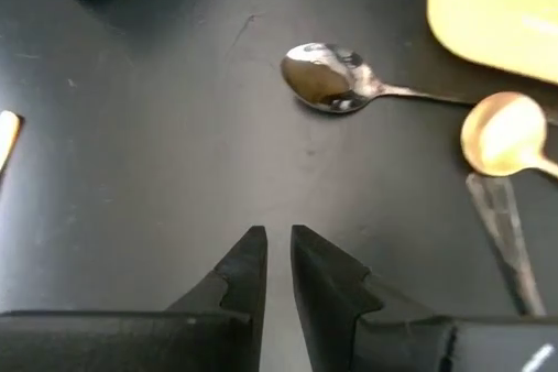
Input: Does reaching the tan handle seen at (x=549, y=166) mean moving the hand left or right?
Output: Right
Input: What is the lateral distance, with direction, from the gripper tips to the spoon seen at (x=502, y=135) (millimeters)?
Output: 113 mm right
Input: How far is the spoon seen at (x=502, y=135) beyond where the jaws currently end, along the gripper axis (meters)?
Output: ~0.069 m
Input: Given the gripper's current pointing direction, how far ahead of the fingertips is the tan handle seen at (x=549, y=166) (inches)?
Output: ~2.6 in
